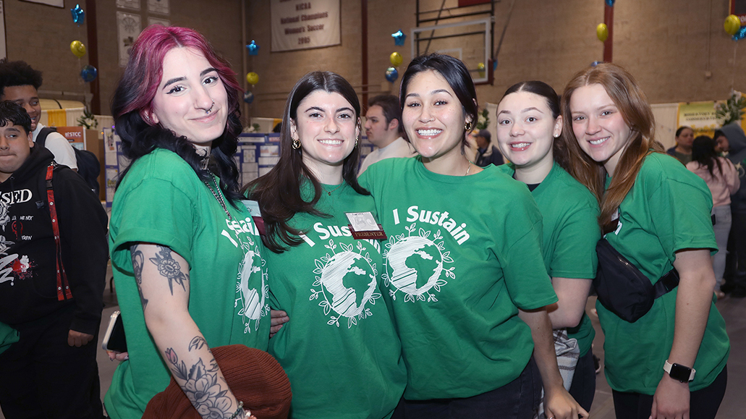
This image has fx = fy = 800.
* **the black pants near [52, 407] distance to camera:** 9.7 ft
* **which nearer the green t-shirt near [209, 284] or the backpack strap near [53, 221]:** the green t-shirt
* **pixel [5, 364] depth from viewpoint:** 9.6 ft
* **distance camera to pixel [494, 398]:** 7.0 ft
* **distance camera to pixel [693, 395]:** 7.3 ft
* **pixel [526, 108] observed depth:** 7.7 ft
